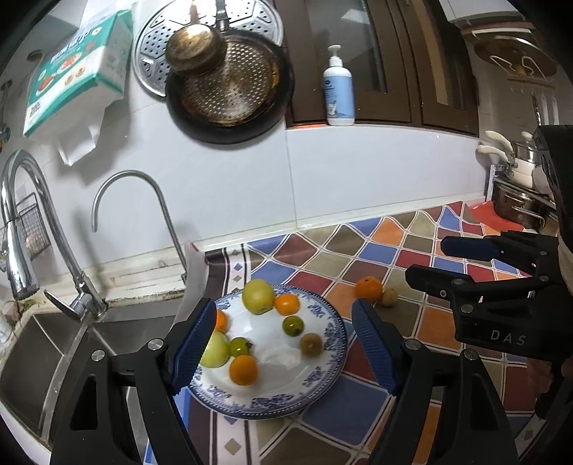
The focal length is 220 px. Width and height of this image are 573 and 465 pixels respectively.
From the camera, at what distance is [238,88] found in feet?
0.942

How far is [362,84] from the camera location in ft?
1.364

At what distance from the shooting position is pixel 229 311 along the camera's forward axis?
323mm

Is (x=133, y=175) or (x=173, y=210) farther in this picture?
(x=173, y=210)

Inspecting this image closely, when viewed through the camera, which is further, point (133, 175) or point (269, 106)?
point (269, 106)

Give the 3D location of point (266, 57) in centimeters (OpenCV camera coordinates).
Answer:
(-2.9, -30.5, 26.6)

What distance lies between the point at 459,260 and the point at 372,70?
0.501 m

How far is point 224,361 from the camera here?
233mm

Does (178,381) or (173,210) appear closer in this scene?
(178,381)

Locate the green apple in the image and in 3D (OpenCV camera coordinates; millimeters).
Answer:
[259, 296], at (-35, 74, 298)

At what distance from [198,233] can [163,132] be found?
0.219 metres

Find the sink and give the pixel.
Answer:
[54,358]

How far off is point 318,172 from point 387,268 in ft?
0.760

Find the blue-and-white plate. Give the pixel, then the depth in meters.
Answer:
(330, 365), 0.215 meters

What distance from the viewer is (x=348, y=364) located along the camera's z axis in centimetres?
22.3

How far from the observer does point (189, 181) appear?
0.384 meters

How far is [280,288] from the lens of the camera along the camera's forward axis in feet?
1.148

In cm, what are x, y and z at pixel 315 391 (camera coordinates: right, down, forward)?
(3.3, 15.3, 18.8)

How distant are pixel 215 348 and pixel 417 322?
10.59 inches

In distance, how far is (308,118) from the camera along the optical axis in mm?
434
